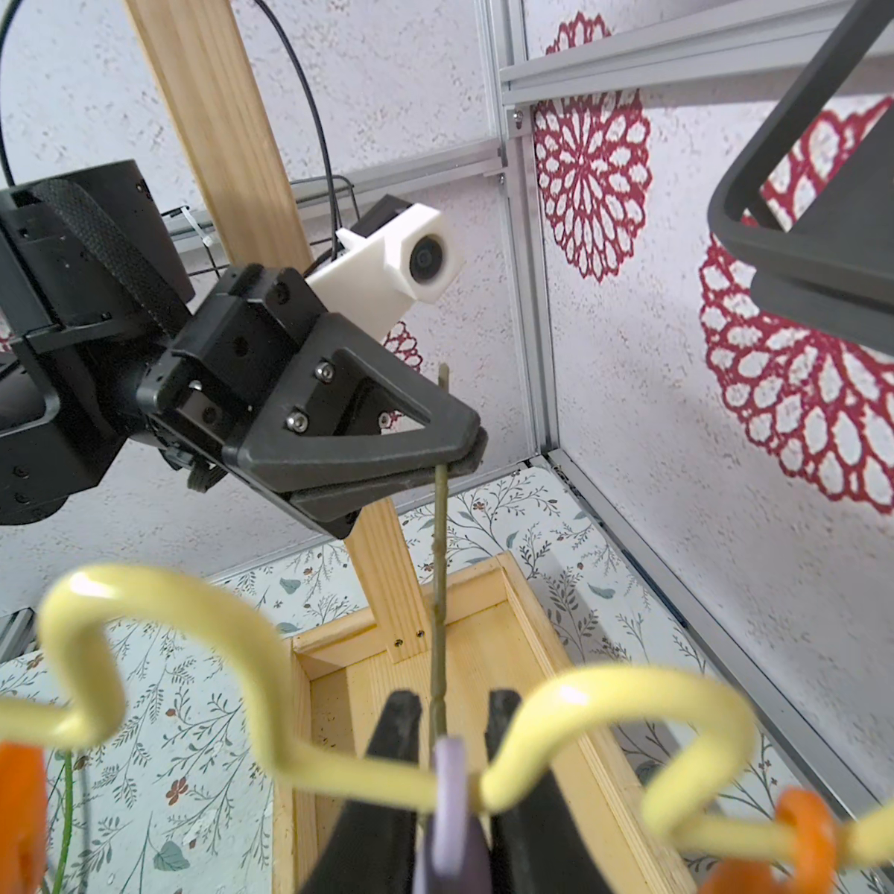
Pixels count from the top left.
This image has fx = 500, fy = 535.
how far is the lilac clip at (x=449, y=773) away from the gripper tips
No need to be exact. 1 in
